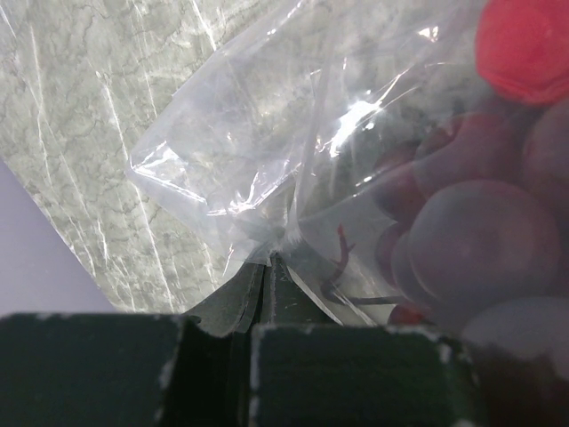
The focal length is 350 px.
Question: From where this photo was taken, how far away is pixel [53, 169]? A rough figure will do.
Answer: Roughly 0.20 m from the viewpoint.

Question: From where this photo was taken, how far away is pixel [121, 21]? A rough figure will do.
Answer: Roughly 0.12 m from the viewpoint.

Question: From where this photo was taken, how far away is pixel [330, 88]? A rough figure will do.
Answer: Roughly 0.10 m from the viewpoint.

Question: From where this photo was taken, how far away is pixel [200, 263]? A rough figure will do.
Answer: Roughly 0.18 m from the viewpoint.

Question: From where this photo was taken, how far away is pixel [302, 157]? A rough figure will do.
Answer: Roughly 0.12 m from the viewpoint.

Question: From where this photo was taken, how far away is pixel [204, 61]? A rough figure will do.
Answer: Roughly 0.12 m from the viewpoint.

